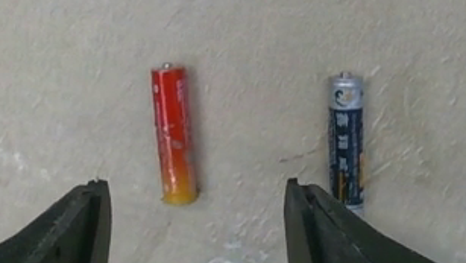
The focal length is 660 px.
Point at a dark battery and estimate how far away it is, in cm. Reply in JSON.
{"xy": [343, 85], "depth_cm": 18.7}
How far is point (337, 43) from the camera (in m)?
0.195
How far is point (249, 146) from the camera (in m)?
0.204
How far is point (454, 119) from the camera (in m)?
0.191
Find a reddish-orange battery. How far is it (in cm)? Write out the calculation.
Location: (169, 75)
Edge pixels: (167, 64), (180, 205)
Apparent size = √((180 − 167)² + (205 − 64)²) = 142 px
True size ≈ 4.3 cm
Distance from the camera = focal length × true size ÷ apparent size = 660 × 4.3 ÷ 142 = 20.0 cm
